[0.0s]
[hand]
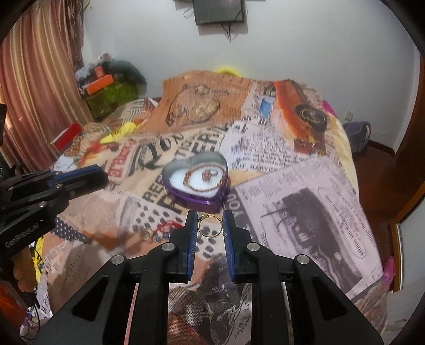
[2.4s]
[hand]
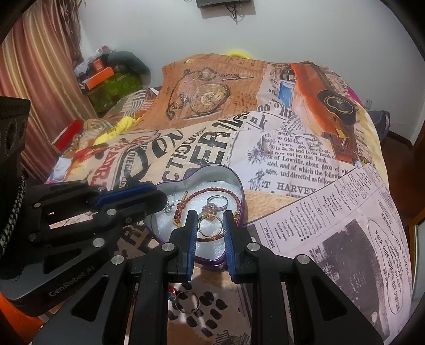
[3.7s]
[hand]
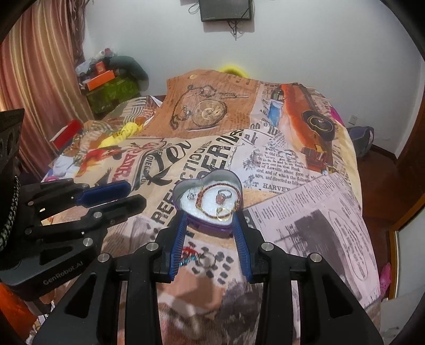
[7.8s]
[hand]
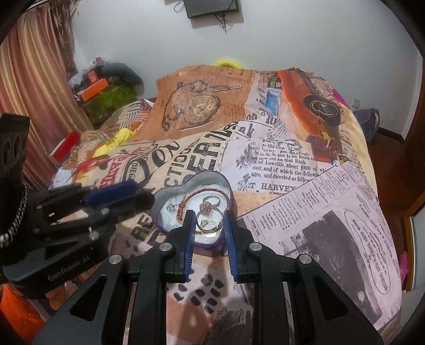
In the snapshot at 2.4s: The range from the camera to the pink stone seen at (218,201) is 6.0 in.
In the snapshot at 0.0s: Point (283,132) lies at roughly 18.4 in from the camera.
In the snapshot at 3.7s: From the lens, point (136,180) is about 12.4 in away.
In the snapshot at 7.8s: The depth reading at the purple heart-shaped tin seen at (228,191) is 7.3 in.
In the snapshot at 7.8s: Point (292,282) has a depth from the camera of 2.4 in.
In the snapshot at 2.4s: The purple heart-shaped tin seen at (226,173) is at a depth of 6.4 in.
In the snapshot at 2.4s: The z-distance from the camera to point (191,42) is 40.6 in.
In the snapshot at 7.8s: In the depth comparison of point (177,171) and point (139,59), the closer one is point (177,171).
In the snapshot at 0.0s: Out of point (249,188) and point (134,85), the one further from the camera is point (134,85).
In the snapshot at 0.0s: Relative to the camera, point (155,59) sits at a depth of 49.8 in.
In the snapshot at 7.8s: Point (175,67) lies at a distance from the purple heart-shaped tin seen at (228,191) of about 58.6 in.
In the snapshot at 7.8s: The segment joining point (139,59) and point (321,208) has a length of 69.3 in.
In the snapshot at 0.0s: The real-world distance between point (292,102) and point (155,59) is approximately 55.0 in.
